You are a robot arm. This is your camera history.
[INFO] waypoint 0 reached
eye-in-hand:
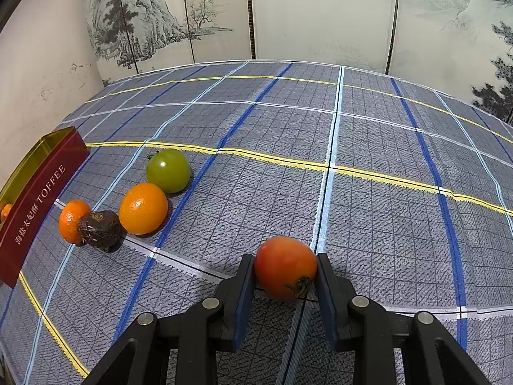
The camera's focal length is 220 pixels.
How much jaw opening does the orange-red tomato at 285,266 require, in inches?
1.2
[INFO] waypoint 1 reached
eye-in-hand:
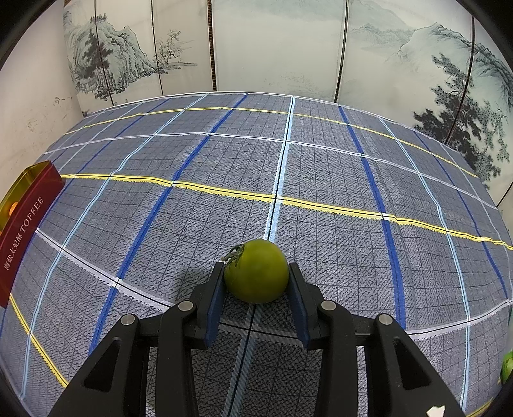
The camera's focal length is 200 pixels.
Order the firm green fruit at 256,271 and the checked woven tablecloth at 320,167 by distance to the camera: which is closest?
firm green fruit
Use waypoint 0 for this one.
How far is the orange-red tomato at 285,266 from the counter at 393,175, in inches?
5.3
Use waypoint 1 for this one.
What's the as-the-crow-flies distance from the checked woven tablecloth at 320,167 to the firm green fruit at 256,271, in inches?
6.0
